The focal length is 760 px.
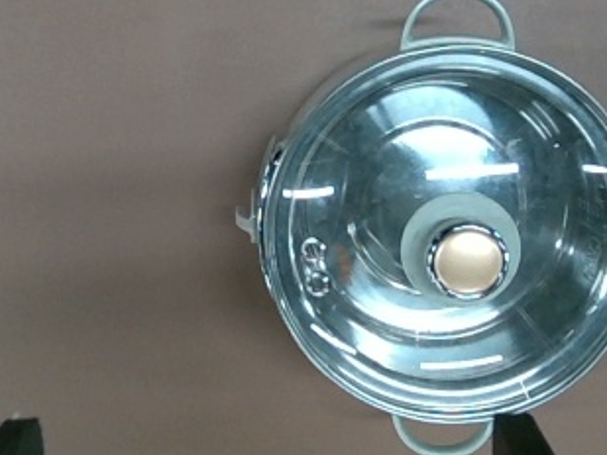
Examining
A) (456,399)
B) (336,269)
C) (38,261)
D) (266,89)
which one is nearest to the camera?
(456,399)

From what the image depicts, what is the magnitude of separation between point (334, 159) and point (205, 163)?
0.12m

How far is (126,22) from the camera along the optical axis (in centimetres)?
58.6

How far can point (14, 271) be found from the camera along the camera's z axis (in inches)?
24.87

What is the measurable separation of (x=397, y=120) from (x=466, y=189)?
0.07 metres

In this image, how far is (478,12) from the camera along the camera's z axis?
57.0 cm

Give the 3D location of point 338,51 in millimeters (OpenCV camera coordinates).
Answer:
(28, -137, 582)

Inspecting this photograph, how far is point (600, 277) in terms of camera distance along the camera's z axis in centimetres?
49.3

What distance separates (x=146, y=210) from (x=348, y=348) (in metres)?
0.21

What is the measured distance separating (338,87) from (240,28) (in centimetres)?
15.1

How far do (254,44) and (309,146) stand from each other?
131 mm

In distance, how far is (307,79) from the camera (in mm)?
588

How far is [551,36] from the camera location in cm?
57.1

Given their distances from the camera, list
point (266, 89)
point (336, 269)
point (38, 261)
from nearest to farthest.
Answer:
point (336, 269) → point (266, 89) → point (38, 261)

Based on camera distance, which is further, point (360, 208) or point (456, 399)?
point (360, 208)

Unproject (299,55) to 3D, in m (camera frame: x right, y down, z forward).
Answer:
(-0.003, -0.134, 0.584)

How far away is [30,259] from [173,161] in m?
0.14

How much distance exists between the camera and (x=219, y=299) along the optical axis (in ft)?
2.06

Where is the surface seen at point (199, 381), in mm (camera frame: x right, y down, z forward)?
(-85, 125, 642)

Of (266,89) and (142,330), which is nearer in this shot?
(266,89)

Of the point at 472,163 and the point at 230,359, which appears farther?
the point at 230,359

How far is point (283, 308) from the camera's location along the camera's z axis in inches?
19.38

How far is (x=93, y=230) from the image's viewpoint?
2.038 ft
